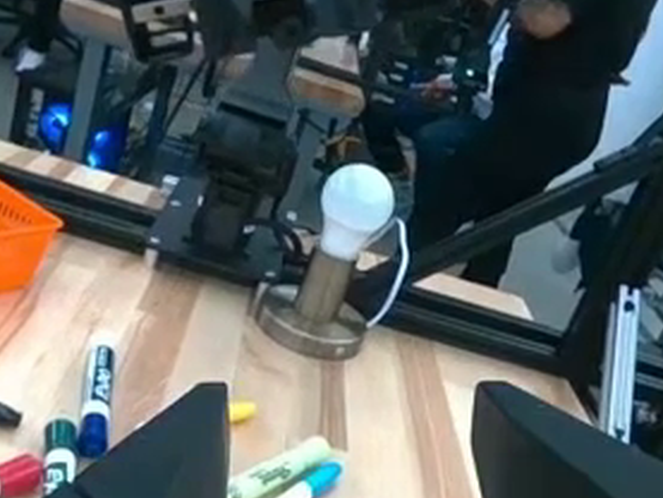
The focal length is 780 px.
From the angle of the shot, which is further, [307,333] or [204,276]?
[204,276]

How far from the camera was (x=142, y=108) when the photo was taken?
306.7 cm

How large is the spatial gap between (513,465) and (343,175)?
546 mm

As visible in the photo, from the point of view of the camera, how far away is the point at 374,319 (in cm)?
70.2

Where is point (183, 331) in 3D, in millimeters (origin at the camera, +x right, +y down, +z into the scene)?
(-119, 66, 610)

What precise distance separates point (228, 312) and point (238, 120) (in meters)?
0.164

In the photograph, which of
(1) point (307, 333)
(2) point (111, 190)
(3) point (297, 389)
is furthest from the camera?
(2) point (111, 190)

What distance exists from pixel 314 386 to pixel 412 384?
99mm

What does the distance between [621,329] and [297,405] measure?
0.323 metres

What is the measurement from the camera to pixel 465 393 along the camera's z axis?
66.7 cm

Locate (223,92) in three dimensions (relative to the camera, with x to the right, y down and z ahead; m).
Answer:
(-0.092, -0.132, 0.661)

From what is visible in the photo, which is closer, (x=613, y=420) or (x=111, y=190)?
(x=613, y=420)

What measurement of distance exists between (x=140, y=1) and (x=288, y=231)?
0.336 metres

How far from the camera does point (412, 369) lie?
67.8 centimetres

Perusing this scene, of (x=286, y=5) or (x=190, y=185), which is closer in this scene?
(x=286, y=5)

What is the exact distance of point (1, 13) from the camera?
436.4 cm

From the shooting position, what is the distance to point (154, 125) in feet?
9.984

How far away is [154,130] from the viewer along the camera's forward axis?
9.958 ft

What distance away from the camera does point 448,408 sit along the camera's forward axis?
63.5cm

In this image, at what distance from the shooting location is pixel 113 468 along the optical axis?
0.248ft

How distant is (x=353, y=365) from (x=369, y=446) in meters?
0.115

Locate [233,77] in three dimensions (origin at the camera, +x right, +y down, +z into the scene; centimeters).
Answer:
(-8.4, -14.4, 66.2)

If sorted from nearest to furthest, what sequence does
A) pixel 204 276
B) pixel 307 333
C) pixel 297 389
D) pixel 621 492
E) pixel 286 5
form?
pixel 621 492
pixel 286 5
pixel 297 389
pixel 307 333
pixel 204 276
